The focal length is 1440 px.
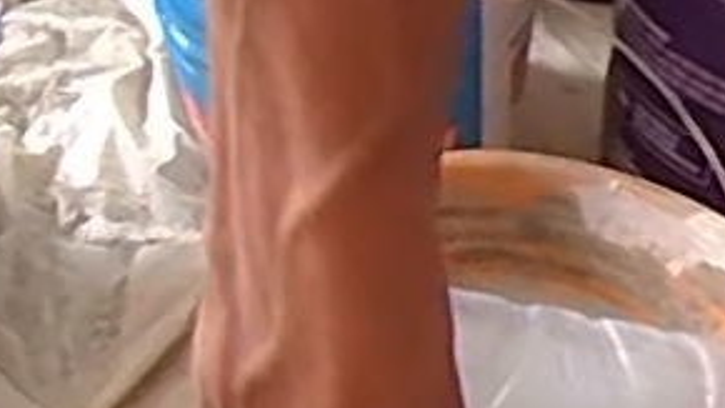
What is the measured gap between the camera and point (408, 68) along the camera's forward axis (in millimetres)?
274

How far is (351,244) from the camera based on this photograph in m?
0.274

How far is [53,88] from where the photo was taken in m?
0.990

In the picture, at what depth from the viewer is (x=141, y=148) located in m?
0.920

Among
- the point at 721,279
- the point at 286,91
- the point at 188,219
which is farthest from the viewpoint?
the point at 188,219

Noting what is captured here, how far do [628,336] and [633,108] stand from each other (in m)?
0.259

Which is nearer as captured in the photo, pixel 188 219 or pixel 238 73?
pixel 238 73

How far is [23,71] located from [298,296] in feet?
2.555

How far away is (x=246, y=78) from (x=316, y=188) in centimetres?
2.7

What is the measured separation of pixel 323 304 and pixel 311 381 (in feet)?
0.052

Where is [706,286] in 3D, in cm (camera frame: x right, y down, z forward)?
(14.7, 3.5, 63.6)

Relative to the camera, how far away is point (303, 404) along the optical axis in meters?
0.281

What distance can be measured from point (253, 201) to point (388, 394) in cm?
4.6

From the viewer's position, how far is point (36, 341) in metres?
0.808

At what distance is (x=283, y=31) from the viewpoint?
10.74 inches

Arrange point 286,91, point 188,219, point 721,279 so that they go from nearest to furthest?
point 286,91 → point 721,279 → point 188,219

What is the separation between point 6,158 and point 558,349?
0.472m

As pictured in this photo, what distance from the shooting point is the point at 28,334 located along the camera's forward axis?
81.2cm

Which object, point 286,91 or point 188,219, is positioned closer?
point 286,91

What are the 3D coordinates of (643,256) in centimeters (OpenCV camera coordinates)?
(12.5, 2.3, 65.9)

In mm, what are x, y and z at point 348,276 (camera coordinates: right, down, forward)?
(-3, 14, 275)

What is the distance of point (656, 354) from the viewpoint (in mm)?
579

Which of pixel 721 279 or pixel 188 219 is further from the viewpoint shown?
pixel 188 219
